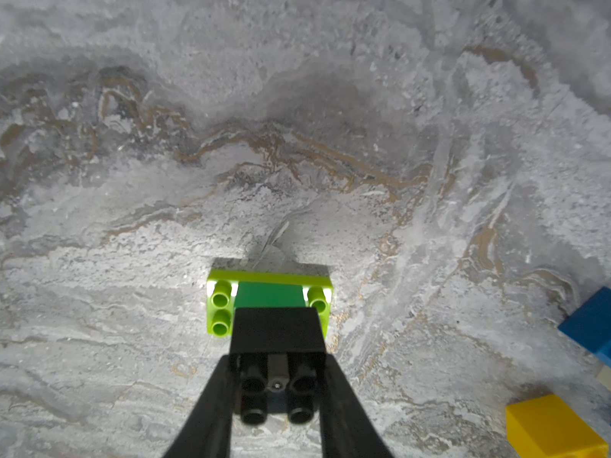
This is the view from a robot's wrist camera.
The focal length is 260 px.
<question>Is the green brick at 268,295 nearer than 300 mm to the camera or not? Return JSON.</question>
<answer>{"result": true}</answer>
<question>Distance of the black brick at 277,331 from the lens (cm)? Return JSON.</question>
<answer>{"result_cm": 9.3}</answer>
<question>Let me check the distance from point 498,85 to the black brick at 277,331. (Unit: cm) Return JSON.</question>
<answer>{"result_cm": 13.4}</answer>
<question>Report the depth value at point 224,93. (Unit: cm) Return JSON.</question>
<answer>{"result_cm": 10.6}</answer>
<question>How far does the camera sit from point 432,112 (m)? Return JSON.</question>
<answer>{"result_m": 0.119}</answer>
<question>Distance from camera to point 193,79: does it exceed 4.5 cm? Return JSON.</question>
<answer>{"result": true}</answer>
